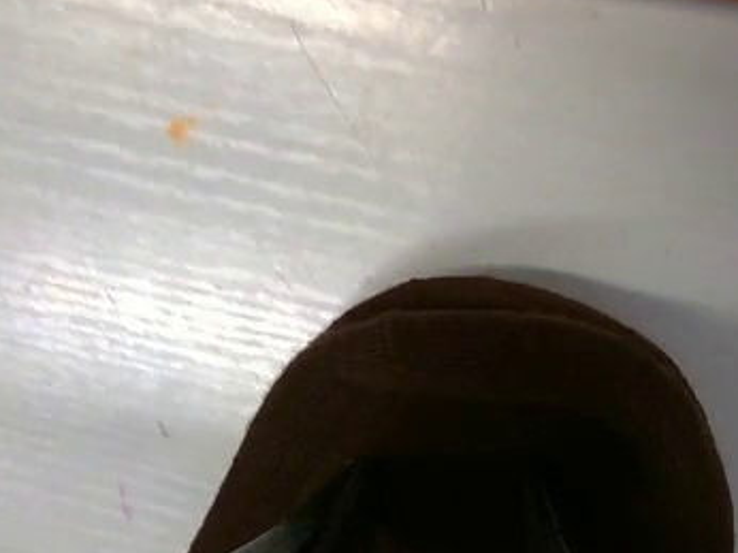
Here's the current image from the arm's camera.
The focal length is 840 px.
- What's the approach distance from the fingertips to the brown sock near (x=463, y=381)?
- 6 millimeters.
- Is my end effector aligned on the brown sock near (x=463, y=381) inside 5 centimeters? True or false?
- True.
